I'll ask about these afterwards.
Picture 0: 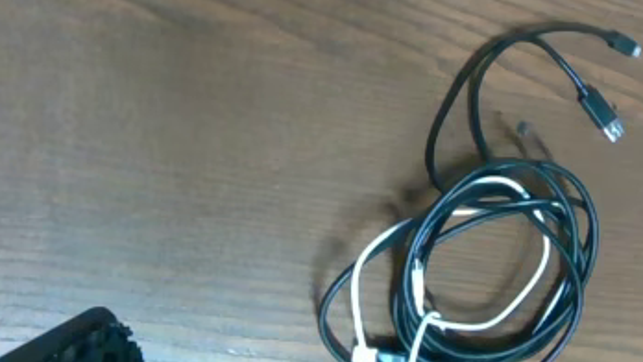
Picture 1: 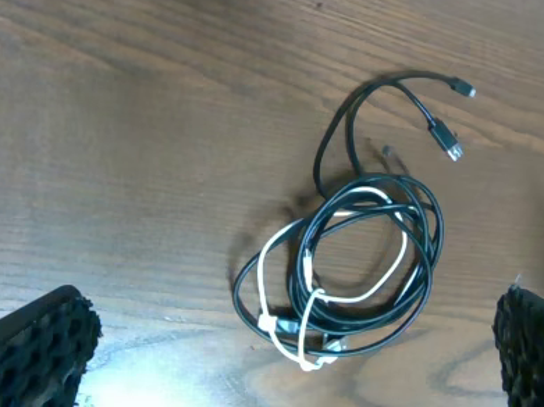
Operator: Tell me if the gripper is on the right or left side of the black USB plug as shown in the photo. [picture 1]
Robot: Left
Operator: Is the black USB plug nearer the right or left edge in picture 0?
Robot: Right
